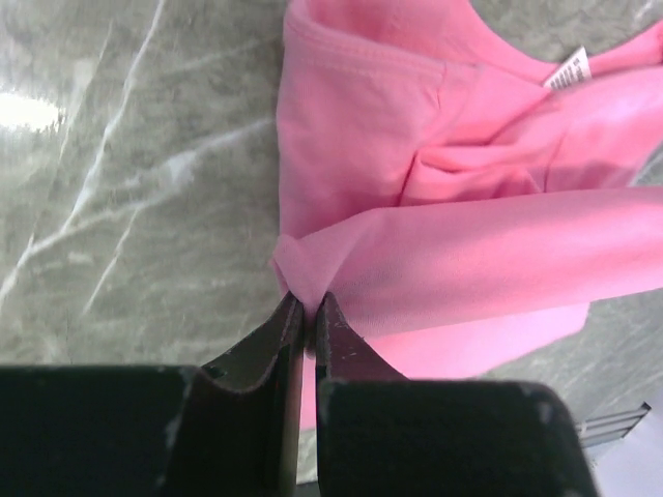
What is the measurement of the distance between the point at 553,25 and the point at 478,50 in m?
0.045

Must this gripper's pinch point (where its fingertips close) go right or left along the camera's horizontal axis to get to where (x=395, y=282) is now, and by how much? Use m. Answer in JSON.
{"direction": "right", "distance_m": 0.031}

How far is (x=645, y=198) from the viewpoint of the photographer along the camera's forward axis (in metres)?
0.183

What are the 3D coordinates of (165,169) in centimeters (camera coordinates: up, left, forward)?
(3.2, 6.5, 15.9)

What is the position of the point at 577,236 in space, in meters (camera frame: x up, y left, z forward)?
(0.006, -0.106, 0.172)

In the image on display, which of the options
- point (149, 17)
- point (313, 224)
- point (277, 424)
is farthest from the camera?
point (313, 224)

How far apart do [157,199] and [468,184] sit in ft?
0.463

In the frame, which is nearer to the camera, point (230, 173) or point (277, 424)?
point (277, 424)

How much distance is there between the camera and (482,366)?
26.0cm

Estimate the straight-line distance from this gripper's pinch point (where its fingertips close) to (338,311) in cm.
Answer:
3.0

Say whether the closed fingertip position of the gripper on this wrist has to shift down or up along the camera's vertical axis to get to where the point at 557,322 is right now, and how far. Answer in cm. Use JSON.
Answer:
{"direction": "down", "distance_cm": 3.3}

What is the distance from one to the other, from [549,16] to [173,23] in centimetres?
16.4

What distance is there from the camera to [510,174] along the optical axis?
206 millimetres

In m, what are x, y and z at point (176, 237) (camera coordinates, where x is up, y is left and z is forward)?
(0.006, 0.067, 0.177)

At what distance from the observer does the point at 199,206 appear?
173 mm

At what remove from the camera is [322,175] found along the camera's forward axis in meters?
0.171

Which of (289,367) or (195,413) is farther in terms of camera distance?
(289,367)

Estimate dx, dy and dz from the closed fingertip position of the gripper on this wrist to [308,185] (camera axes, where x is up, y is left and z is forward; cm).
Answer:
(4.5, 0.3, 2.3)

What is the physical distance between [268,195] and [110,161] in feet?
0.209

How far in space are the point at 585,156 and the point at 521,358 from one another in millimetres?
209

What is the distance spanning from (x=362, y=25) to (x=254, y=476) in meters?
0.154

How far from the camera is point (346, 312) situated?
150mm

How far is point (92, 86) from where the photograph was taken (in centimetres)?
13.5

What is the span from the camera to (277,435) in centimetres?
6.5

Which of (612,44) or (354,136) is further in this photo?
(612,44)

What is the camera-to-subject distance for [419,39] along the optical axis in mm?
164

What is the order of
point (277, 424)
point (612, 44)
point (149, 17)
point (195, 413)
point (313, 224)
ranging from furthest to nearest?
point (612, 44) > point (313, 224) > point (149, 17) > point (277, 424) > point (195, 413)
